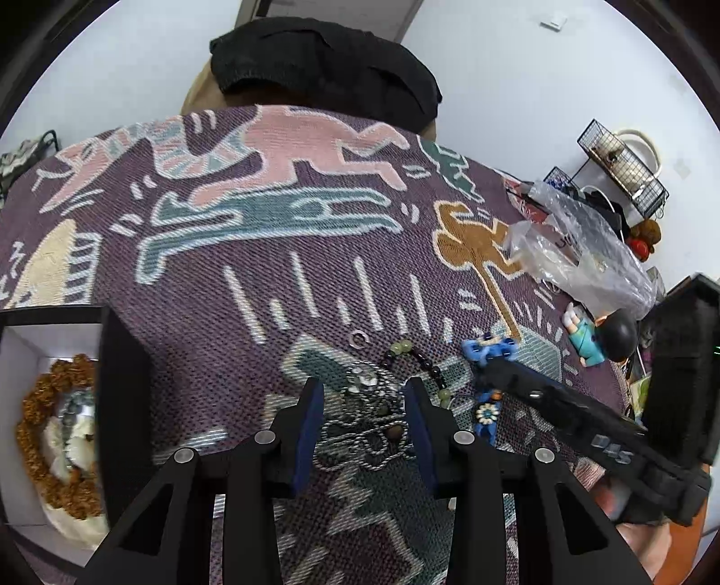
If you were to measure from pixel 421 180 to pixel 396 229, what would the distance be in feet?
0.43

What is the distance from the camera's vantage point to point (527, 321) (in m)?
0.25

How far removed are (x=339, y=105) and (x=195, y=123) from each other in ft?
0.99

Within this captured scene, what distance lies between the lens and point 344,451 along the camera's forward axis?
138 mm

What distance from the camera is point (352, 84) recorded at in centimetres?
38.7

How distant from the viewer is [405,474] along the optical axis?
0.14 m

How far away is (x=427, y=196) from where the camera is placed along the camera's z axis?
0.31 metres

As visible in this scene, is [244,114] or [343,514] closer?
[343,514]

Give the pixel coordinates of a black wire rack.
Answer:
[626, 167]

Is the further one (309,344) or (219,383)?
(309,344)

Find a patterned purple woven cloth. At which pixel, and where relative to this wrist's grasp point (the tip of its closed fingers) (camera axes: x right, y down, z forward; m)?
(270,279), offset (-0.061, -0.057, 0.046)

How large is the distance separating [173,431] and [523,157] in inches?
42.30

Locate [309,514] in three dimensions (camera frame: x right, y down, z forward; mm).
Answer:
(-27, 104, 114)

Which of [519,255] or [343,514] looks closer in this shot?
[343,514]

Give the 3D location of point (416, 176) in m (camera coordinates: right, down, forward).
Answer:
(0.070, -0.177, 0.323)

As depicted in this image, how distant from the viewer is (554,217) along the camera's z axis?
31.3 cm

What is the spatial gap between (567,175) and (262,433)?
0.92 m

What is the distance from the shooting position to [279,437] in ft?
0.26

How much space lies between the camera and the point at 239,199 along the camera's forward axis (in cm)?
20.4
